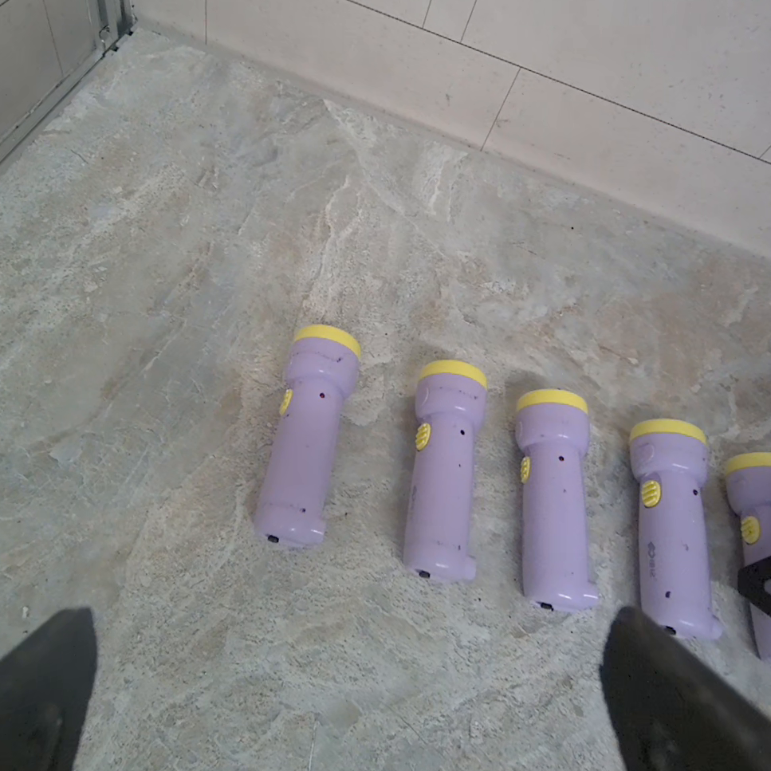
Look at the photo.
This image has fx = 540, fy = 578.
the held flashlight located at x=769, y=509 lateral offset from jaws: right by 27 cm
forward distance from the jaw tips along the tool axis to the held flashlight located at x=769, y=509: 20 cm
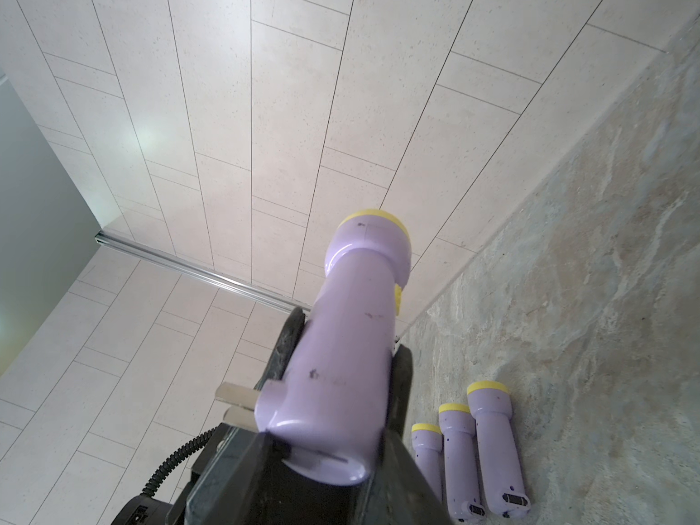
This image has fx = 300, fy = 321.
the plug located at x=234, y=403 lateral offset from jaws: left by 3 cm
